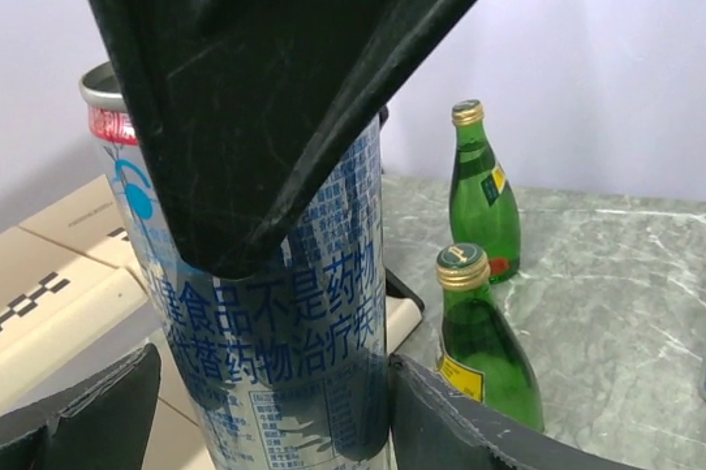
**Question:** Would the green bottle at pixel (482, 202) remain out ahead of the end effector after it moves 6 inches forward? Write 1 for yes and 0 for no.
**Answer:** 1

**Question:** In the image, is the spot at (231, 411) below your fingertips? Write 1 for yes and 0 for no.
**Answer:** 1

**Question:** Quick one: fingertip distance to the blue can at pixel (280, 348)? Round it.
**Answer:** 2 inches

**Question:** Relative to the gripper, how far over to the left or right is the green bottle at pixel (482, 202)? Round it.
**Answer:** right by 7 inches

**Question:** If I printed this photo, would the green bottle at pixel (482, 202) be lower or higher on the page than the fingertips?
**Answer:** higher

